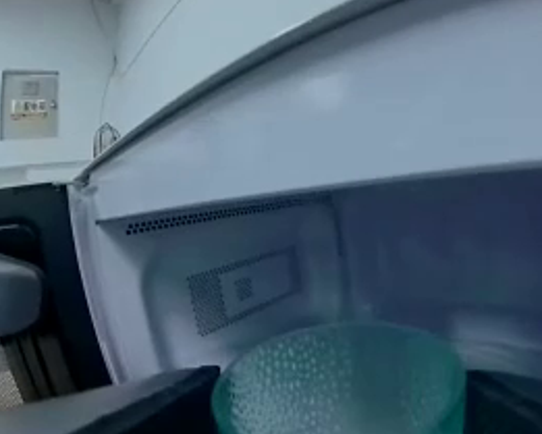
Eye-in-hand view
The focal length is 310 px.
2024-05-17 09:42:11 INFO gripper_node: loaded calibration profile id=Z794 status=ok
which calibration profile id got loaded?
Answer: Z794
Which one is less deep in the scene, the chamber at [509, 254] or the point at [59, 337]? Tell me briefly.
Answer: The point at [59, 337] is the nearer one.
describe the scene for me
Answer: A translucent green cup-like object is at the bottom of the view, in front of an open white cavity that looks like the inside of a microwave. The cavity's side wall has rows of small holes. White walls and a small grey panel are visible at the upper left, with dark items below it.
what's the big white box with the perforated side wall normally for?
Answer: It looks like a microwave oven, which is normally used to heat food and drinks.
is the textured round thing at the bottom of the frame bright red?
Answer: No, it's a translucent green.
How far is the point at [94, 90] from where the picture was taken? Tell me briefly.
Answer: Around 247.9 centimeters.
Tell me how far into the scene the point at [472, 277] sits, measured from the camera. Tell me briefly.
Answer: About 27.6 centimeters.
